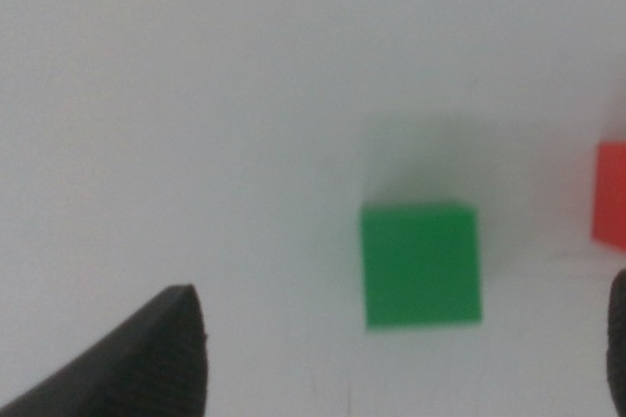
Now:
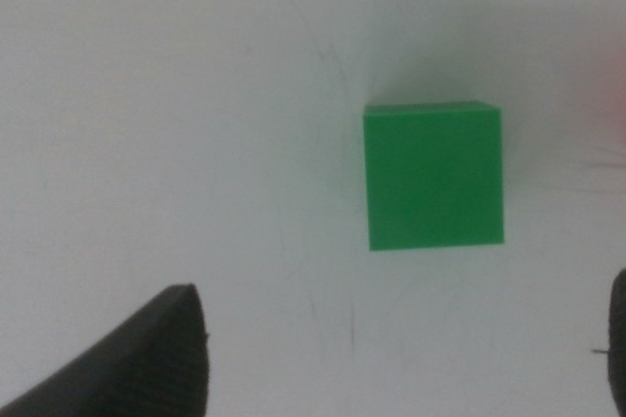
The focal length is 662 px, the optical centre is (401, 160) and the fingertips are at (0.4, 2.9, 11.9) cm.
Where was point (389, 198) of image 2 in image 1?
[383, 284]
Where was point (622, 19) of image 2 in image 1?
[578, 132]
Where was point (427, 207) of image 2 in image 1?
[416, 292]
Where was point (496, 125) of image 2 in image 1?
[474, 220]
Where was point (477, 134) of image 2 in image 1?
[458, 228]
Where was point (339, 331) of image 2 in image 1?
[337, 406]
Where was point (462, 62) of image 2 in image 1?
[444, 168]
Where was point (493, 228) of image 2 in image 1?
[473, 309]
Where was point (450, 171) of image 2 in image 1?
[435, 260]
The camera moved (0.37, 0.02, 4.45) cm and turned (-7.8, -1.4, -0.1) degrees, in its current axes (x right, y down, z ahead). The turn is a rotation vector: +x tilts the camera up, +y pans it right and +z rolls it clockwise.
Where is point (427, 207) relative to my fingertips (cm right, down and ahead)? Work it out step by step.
In image 1: (416, 292)
Lens distortion: small
With the camera's turn undone = (416, 292) rotated by (7.8, 1.4, 0.1) degrees = (432, 200)
Parallax in y = 200 - 207 = -7 px, too small to triangulate
Estimated depth ≈ 23.3 cm
Right of the camera = (x - centre x) × depth / focal length = (427 - 401) × 23.3 / 662 = 0.9 cm
Down from the camera = (y - centre y) × depth / focal length = (207 - 160) × 23.3 / 662 = 1.7 cm
From the fingertips = (right, down, depth) - fingertips = (0.9, 1.7, 23.3) - (0.4, 2.9, 11.9) = (0.5, -1.2, 11.4) cm
Between the fingers? no
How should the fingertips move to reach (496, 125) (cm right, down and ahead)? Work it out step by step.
In image 1: (474, 220)
Lens distortion: small
With the camera's turn undone = (474, 220) rotated by (7.8, 1.4, 0.1) degrees = (490, 130)
Parallax in x = 490 - 496 = -6 px, too small to triangulate
Estimated depth ≈ 22.9 cm
Right of the camera = (x - centre x) × depth / focal length = (496 - 401) × 22.9 / 662 = 3.3 cm
Down from the camera = (y - centre y) × depth / focal length = (125 - 160) × 22.9 / 662 = -1.2 cm
From the fingertips = (right, down, depth) - fingertips = (3.3, -1.2, 22.9) - (0.4, 2.9, 11.9) = (2.9, -4.1, 11.0) cm
Between the fingers? no
